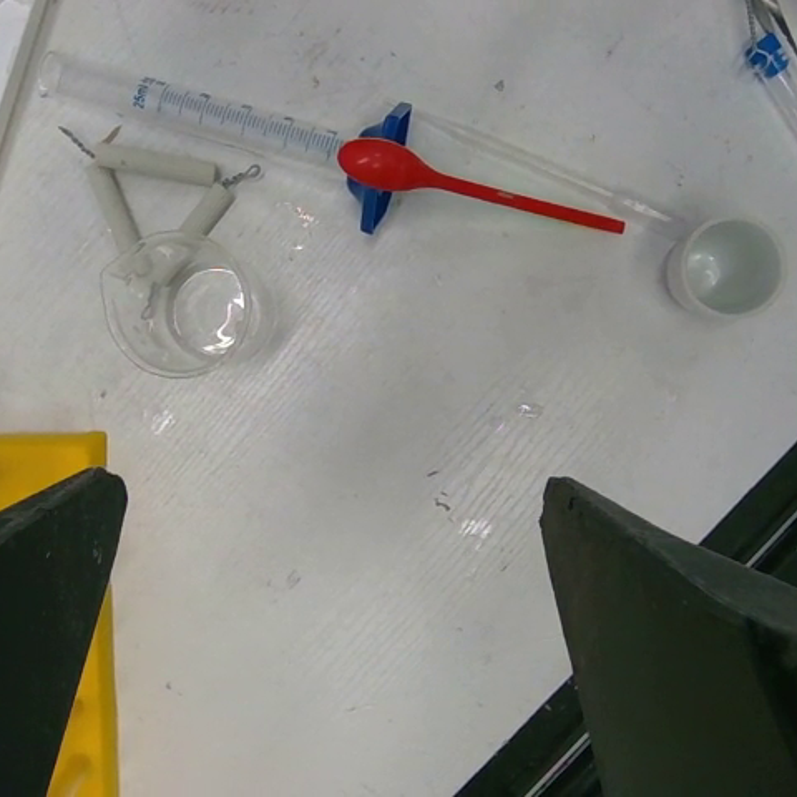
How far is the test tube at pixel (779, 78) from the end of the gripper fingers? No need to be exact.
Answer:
0.32 m
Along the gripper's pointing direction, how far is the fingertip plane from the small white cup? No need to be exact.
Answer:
0.18 m
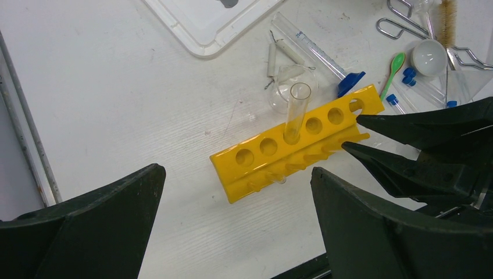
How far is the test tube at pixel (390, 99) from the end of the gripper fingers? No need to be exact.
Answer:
0.38 m
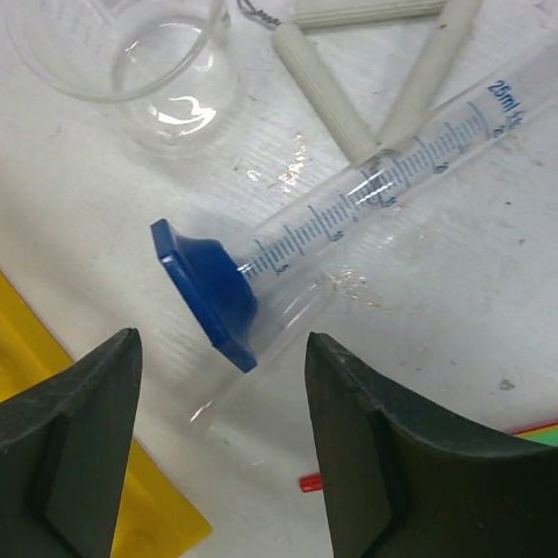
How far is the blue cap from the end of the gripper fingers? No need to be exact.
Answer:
0.02 m
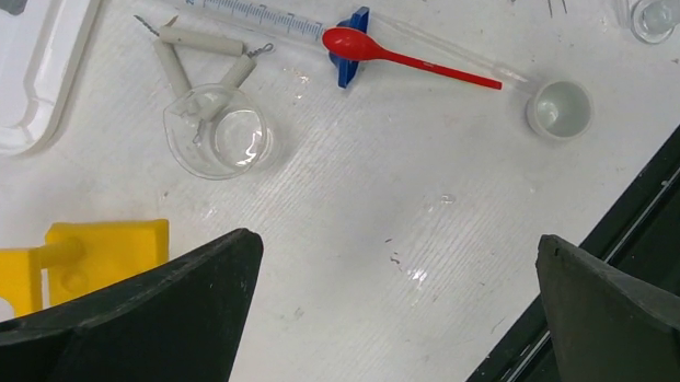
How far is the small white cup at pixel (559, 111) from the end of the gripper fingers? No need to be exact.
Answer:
0.26 m
